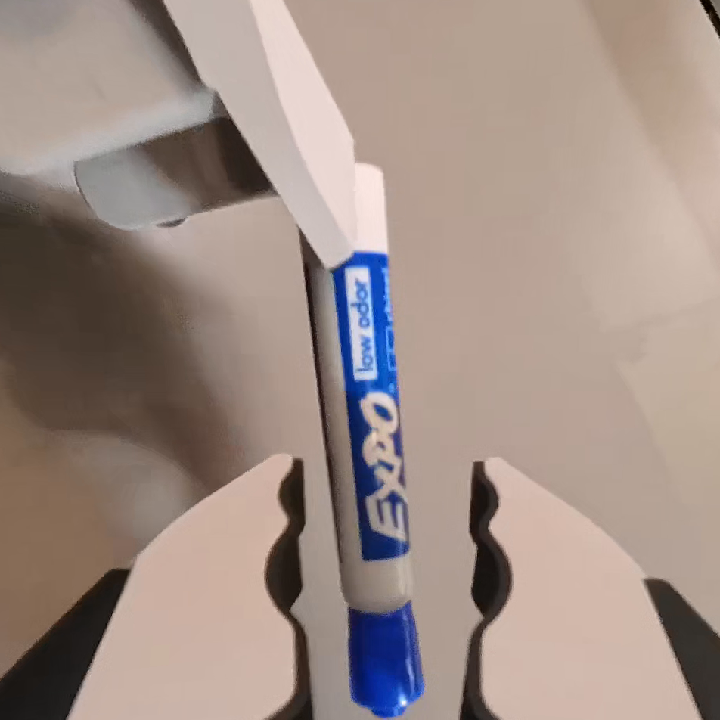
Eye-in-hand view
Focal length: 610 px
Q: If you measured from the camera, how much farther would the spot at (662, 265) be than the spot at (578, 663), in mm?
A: 270 mm
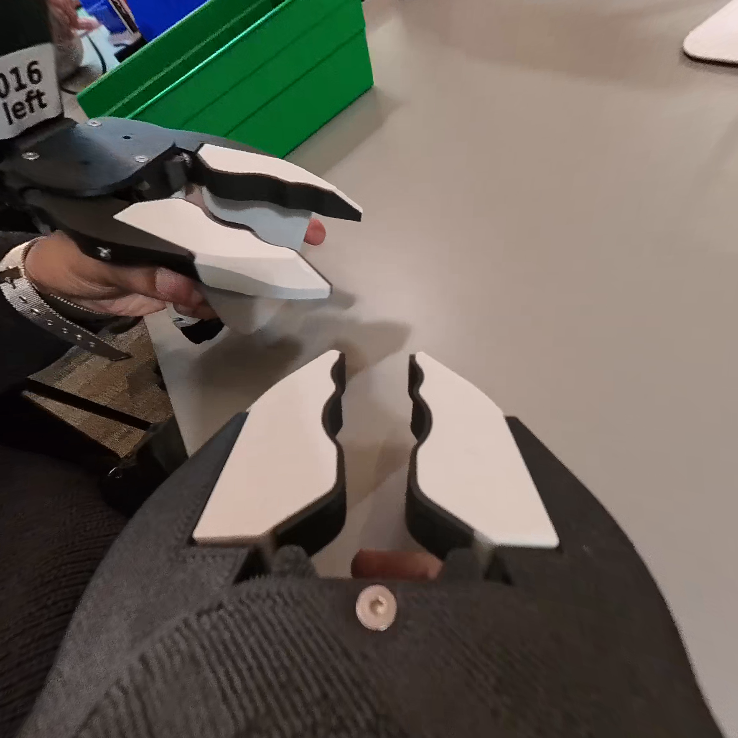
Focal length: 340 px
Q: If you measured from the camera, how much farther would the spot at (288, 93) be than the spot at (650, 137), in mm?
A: 124 mm
